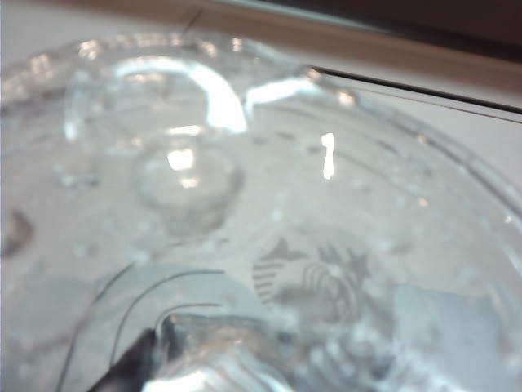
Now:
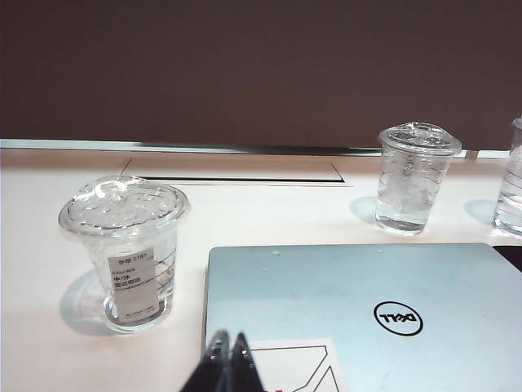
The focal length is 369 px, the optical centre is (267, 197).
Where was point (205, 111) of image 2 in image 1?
out of view
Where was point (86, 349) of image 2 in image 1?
out of view
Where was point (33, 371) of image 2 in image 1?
out of view
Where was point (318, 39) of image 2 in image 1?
out of view
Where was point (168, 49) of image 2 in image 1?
out of view
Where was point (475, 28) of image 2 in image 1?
out of view
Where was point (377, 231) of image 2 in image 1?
out of view
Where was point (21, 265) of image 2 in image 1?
out of view
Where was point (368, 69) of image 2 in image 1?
out of view
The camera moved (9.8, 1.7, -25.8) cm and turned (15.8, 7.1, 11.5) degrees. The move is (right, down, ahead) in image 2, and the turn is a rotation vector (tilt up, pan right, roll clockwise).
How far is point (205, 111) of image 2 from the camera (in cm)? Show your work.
In image 1: out of view, so can't triangulate
Depth ≈ 69.9 cm
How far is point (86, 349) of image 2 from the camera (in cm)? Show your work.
In image 1: out of view, so can't triangulate
Depth ≈ 29.9 cm
